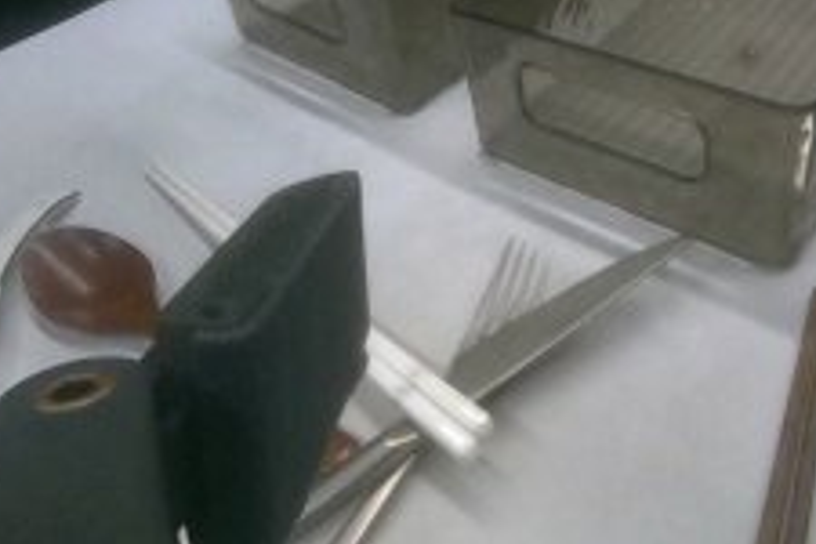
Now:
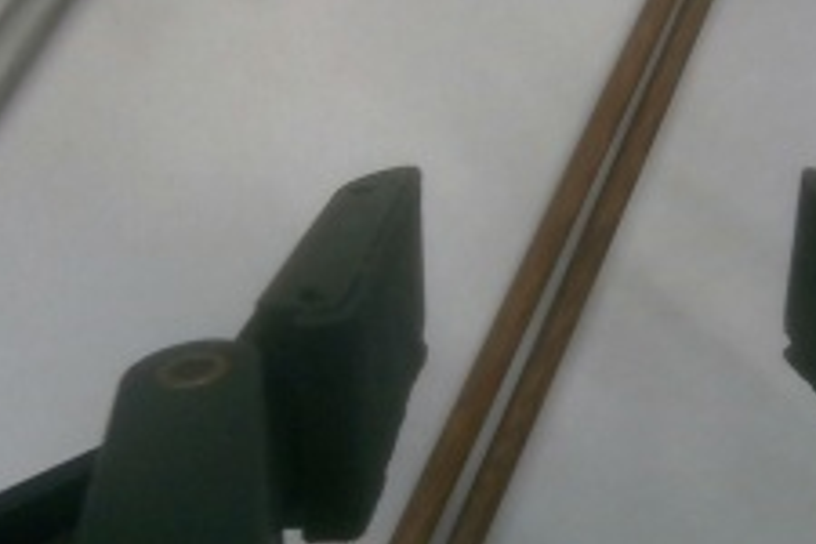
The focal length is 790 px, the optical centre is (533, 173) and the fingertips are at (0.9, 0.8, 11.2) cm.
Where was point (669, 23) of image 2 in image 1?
[785, 516]
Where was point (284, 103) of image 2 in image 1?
out of view
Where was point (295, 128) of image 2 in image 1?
out of view
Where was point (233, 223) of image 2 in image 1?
out of view
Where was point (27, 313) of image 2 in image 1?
out of view
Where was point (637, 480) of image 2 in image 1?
out of view
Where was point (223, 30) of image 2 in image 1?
out of view
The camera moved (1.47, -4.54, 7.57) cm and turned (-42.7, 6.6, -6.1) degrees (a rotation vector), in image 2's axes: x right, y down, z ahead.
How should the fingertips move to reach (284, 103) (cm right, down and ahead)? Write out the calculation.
Same point in image 1: out of view, so can't triangulate
Depth ≈ 15.9 cm
Right of the camera = (x − centre x) × depth ÷ focal length = (284 − 533) × 15.9 ÷ 790 = -5.0 cm
Down from the camera = (y − centre y) × depth ÷ focal length = (103 − 173) × 15.9 ÷ 790 = -1.4 cm
From the fingertips = (right, down, depth) − fingertips = (-5.0, -1.4, 15.9) − (0.9, 0.8, 11.2) = (-5.9, -2.2, 4.7) cm
Would the fingertips close on that exact spot? no
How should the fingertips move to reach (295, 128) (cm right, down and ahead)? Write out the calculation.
Same point in image 1: out of view, so can't triangulate
Depth ≈ 15.9 cm
Right of the camera = (x − centre x) × depth ÷ focal length = (295 − 533) × 15.9 ÷ 790 = -4.8 cm
Down from the camera = (y − centre y) × depth ÷ focal length = (128 − 173) × 15.9 ÷ 790 = -0.9 cm
From the fingertips = (right, down, depth) − fingertips = (-4.8, -0.9, 15.9) − (0.9, 0.8, 11.2) = (-5.7, -1.7, 4.7) cm
Would the fingertips close on that exact spot? no
